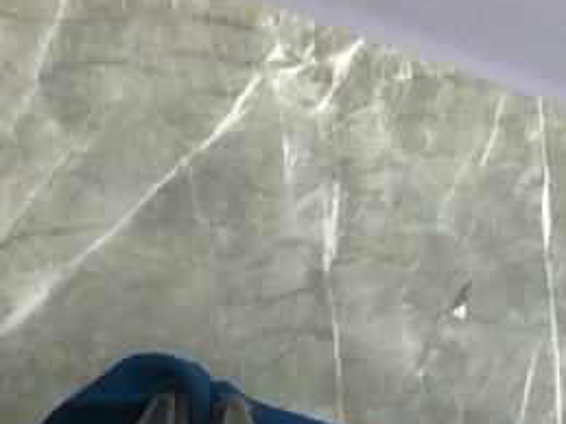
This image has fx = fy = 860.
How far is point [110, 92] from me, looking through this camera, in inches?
11 inches
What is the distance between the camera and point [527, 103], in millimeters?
356 millimeters
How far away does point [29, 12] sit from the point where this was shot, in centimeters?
27 centimeters
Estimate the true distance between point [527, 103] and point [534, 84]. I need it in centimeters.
1 centimeter
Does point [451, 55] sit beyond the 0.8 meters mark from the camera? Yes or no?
No
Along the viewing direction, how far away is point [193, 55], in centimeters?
29 centimeters
